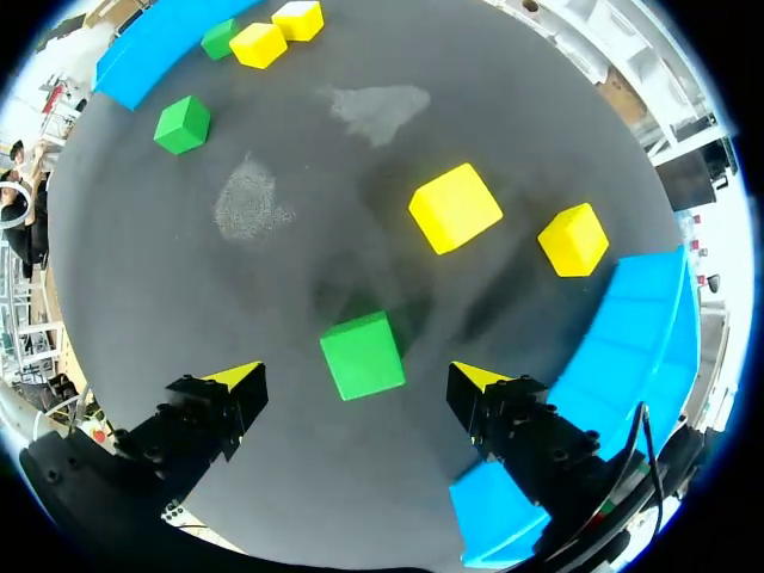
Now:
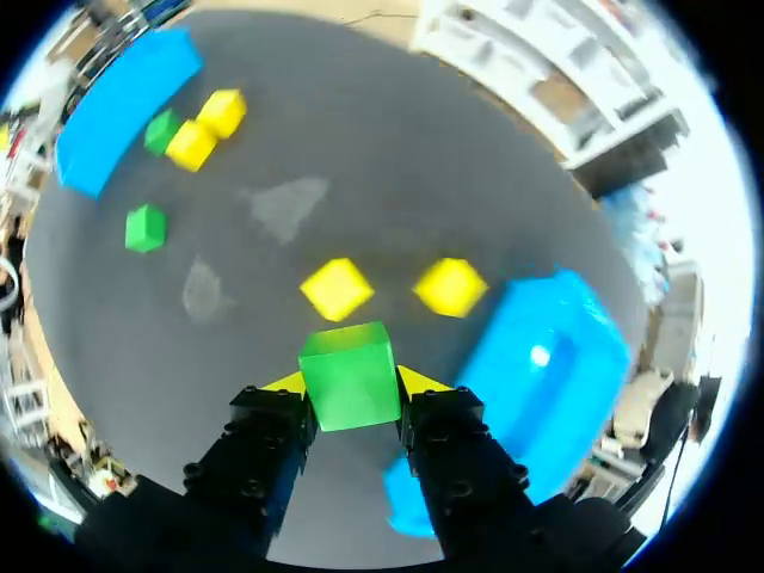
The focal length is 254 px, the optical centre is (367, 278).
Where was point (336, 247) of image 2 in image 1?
[449, 157]
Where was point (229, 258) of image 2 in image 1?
[293, 159]
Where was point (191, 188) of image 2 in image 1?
[254, 87]
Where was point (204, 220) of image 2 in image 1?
[265, 117]
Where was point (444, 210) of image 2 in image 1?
[563, 153]
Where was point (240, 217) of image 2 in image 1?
[316, 114]
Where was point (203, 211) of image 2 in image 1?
[265, 109]
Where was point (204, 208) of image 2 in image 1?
[267, 105]
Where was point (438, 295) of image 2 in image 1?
[575, 240]
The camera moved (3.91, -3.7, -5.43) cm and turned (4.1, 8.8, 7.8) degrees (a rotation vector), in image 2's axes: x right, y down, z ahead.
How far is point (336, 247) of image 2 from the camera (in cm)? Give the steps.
Same point in image 1: (449, 157)
Lens distortion: too large to triangulate
Depth by eye ≈ 19.1 cm
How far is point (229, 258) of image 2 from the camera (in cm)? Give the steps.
Same point in image 1: (293, 159)
Lens distortion: too large to triangulate
Depth by eye ≈ 18.4 cm
